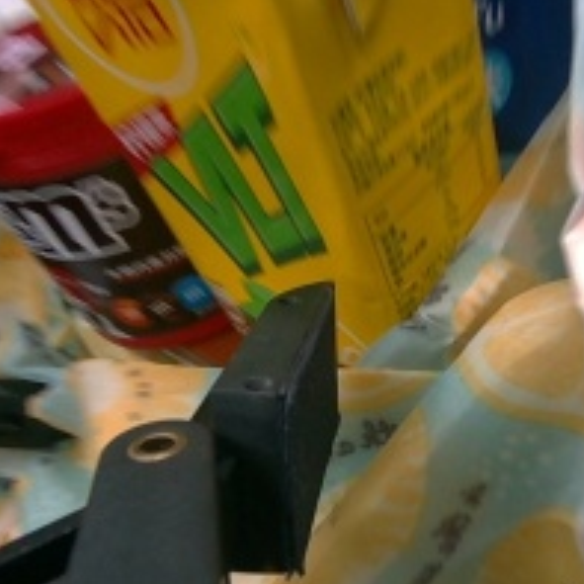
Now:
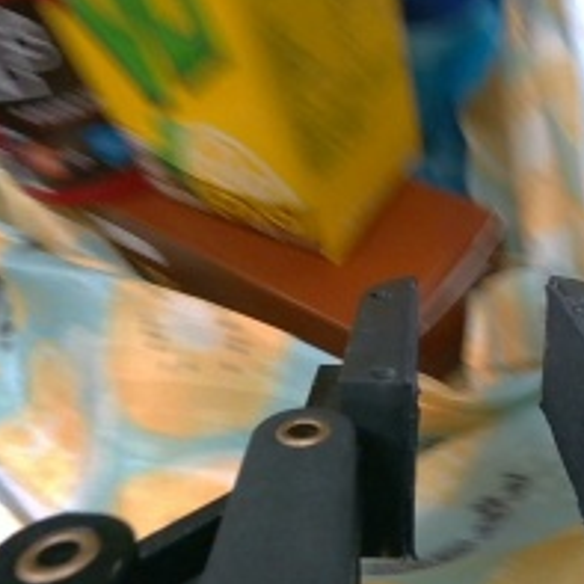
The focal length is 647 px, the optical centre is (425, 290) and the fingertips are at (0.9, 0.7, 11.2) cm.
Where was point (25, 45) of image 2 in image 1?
[106, 207]
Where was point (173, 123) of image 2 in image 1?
[258, 284]
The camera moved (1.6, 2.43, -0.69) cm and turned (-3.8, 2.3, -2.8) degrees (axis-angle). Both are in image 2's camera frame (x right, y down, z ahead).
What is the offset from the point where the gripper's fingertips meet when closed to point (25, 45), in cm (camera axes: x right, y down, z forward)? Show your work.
In image 1: (106, 207)
Lens distortion: small
With the camera's turn undone = (106, 207) rotated by (3.8, -2.3, 2.8) degrees = (75, 144)
Disparity in y = 144 - 45 = 99 px
Pixels from centre = 144 - 290 = -146 px
Depth = (focal length · move down - pixels from centre · move ahead) / disparity = (647 · 2.43 - (-146) · (-0.69)) / 99 = (1572.21 - 100.74) / 99 = 1471.47 / 99 = 14.9 cm
Right of the camera ≈ -9.4 cm
Down from the camera ≈ -5.7 cm
Offset = (right, down, depth) - fingertips = (-9.4, -5.7, 14.9) - (0.9, 0.7, 11.2) = (-10.3, -6.4, 3.7) cm
Would closing now pinch that exact spot? no
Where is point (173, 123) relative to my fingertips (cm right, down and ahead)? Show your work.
In image 1: (258, 284)
Lens distortion: small
With the camera's turn undone = (258, 284) rotated by (3.8, -2.3, 2.8) degrees = (231, 232)
Disparity in y = 232 - 123 = 109 px
Pixels from centre = 232 - 290 = -58 px
Depth = (focal length · move down - pixels from centre · move ahead) / disparity = (647 · 2.43 - (-58) · (-0.69)) / 109 = (1572.21 - 40.02) / 109 = 1532.19 / 109 = 14.1 cm
Right of the camera = (x - centre x) · depth / focal length = (173 - 425) · 14.1 / 647 = -5.5 cm
Down from the camera = (y - centre y) · depth / focal length = (123 - 290) · 14.1 / 647 = -3.6 cm
Offset = (right, down, depth) - fingertips = (-5.5, -3.6, 14.1) - (0.9, 0.7, 11.2) = (-6.4, -4.3, 2.9) cm
Would closing now pinch that exact spot? no
